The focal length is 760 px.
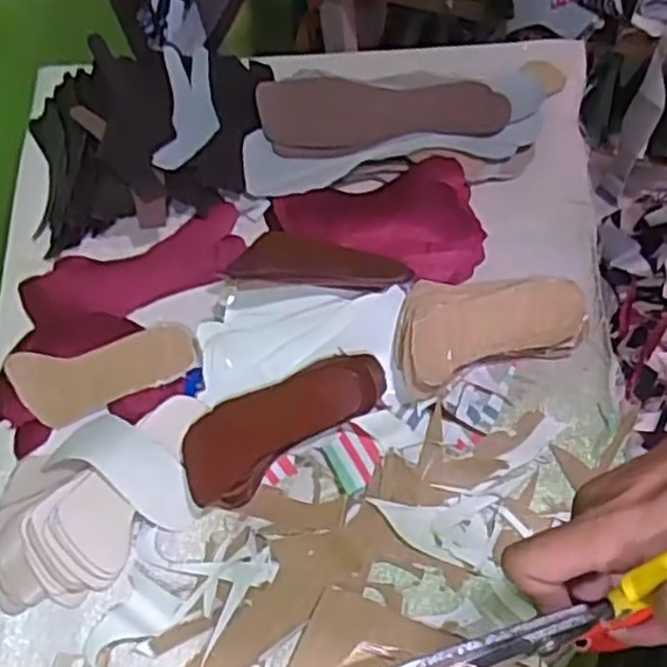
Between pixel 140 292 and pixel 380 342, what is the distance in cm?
25.3

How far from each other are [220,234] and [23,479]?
11.99 inches

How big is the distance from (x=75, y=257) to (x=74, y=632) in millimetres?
373

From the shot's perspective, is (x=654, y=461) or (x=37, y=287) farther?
(x=37, y=287)

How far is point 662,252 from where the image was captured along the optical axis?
1.599 meters

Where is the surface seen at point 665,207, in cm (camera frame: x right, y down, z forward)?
(73.6, -27.6, 165.3)

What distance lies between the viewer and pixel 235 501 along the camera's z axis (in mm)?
667

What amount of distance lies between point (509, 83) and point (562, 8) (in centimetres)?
32.9

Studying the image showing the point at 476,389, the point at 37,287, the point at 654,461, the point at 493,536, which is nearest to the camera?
the point at 654,461

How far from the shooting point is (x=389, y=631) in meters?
0.609

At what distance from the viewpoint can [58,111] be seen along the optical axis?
0.853 meters

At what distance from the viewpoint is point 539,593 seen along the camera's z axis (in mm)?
278

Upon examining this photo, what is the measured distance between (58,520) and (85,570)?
0.050 metres

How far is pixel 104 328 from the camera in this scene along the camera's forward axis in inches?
30.75

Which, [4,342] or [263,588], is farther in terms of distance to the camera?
[4,342]

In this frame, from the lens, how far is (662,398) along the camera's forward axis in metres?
1.462

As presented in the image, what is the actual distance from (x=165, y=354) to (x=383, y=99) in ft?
1.133

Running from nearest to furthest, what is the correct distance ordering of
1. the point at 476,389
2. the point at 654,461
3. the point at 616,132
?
the point at 654,461 < the point at 476,389 < the point at 616,132

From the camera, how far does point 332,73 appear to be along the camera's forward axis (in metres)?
0.866

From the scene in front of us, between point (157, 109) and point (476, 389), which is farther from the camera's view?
point (157, 109)

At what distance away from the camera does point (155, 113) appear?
81.2 centimetres

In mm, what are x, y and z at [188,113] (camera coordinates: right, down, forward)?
(-139, -213, 810)

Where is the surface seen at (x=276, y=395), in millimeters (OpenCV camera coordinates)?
(-49, 57, 681)
